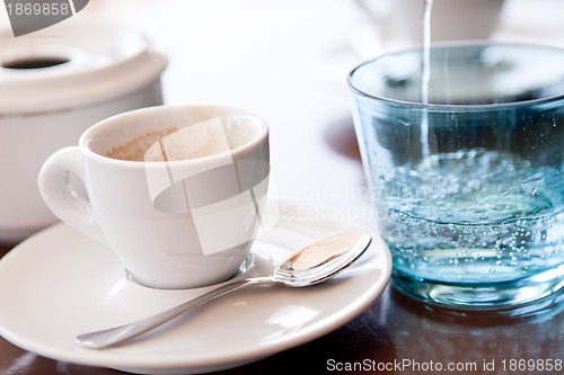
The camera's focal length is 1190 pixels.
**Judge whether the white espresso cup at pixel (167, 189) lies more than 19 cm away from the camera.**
Yes

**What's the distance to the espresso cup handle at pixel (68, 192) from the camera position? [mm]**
431 mm

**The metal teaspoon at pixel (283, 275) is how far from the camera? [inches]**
16.0 in

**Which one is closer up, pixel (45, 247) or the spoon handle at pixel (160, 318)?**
The spoon handle at pixel (160, 318)

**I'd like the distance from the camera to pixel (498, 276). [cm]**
40.7 cm

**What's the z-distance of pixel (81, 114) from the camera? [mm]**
469 mm

